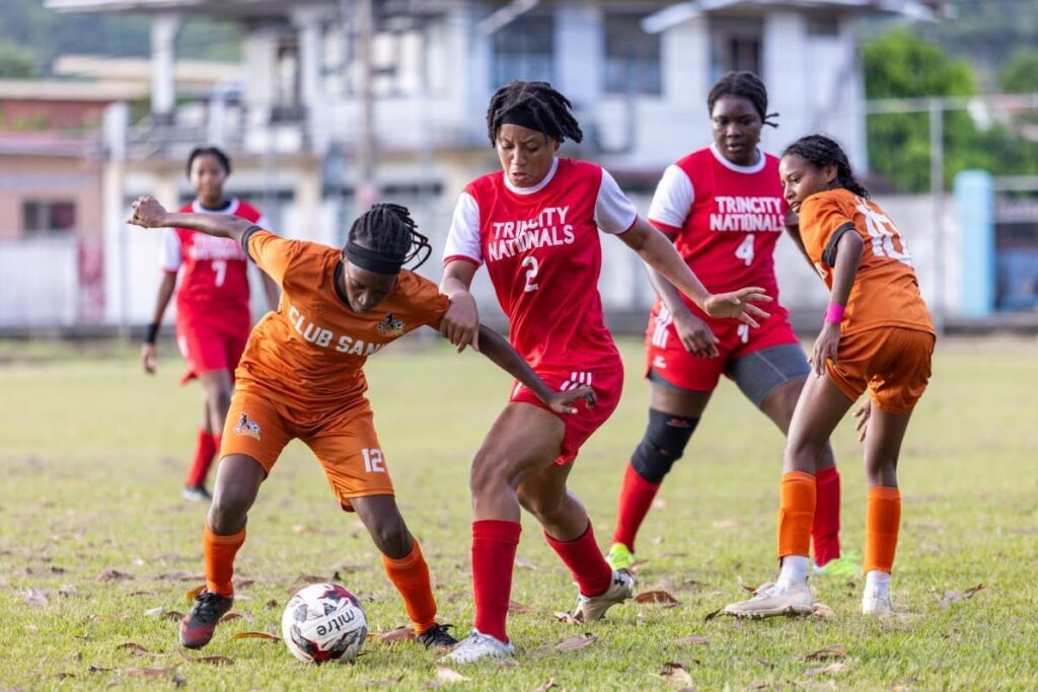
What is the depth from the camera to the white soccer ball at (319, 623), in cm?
1069.5
